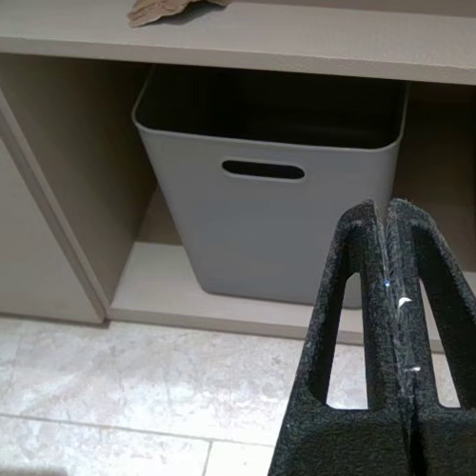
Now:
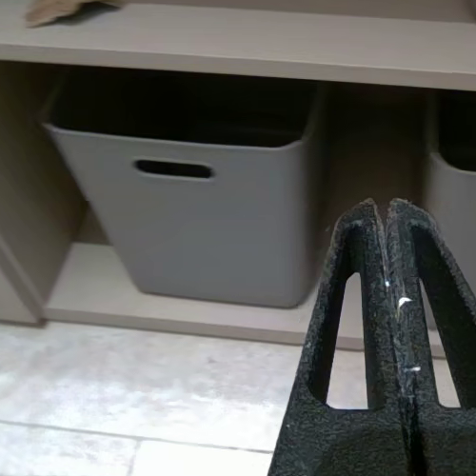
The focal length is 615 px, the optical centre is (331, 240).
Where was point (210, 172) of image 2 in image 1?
[301, 173]
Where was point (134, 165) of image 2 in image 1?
[222, 165]
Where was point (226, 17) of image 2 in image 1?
[331, 17]
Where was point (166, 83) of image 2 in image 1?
[228, 81]
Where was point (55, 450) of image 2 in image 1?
[126, 451]
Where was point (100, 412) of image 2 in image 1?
[169, 413]
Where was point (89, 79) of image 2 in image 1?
[169, 78]
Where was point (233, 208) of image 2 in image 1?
[317, 209]
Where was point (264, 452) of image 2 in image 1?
hidden
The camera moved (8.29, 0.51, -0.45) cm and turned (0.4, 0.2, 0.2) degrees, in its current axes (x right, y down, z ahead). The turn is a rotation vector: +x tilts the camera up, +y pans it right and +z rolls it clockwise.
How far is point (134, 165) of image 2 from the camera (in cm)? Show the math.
Match in image 1: (222, 165)
Lens distortion: small
Corrected for the turn = (222, 165) rotated by (-0.4, -0.2, -0.2) degrees = (220, 170)
Disparity in x = 220 - 134 = 86 px
Pixels from centre = 220 - 331 = -111 px
Depth = (focal length * move right - pixels from centre * move ahead) / disparity = (615 * 8.29 - (-111) * (-0.45)) / 86 = (5098.35 - 49.95) / 86 = 5048.4 / 86 = 58.7 cm
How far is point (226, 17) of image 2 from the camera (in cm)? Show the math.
Match in image 1: (331, 17)
Lens distortion: small
Corrected for the turn = (331, 17) rotated by (-0.4, -0.2, -0.2) degrees = (328, 22)
Disparity in x = 328 - 226 = 102 px
Pixels from centre = 328 - 331 = -3 px
Depth = (focal length * move right - pixels from centre * move ahead) / disparity = (615 * 8.29 - (-3) * (-0.45)) / 102 = (5098.35 - 1.35) / 102 = 5097 / 102 = 50.0 cm
